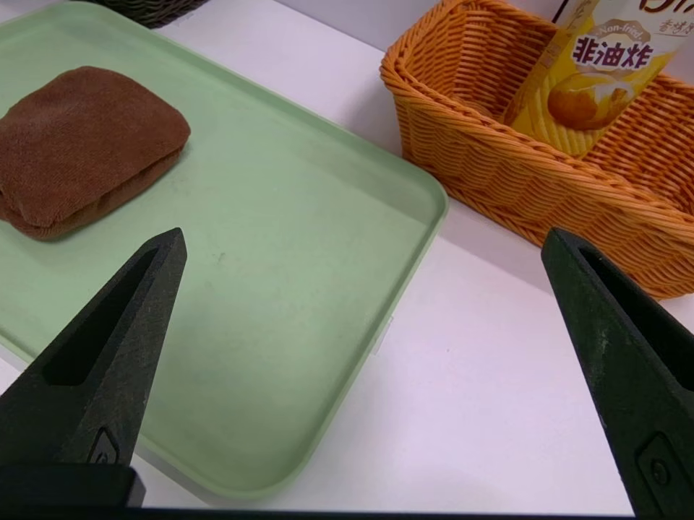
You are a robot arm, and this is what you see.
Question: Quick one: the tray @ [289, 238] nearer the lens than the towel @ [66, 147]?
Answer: Nope.

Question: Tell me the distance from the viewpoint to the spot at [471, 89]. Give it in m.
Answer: Approximately 0.447 meters.

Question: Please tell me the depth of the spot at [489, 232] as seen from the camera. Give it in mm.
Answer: Approximately 362 millimeters.

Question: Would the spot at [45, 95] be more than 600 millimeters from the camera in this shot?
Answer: Nope.

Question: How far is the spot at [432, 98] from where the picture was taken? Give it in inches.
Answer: Approximately 11.7 inches.

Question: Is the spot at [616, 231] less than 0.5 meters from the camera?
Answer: Yep.

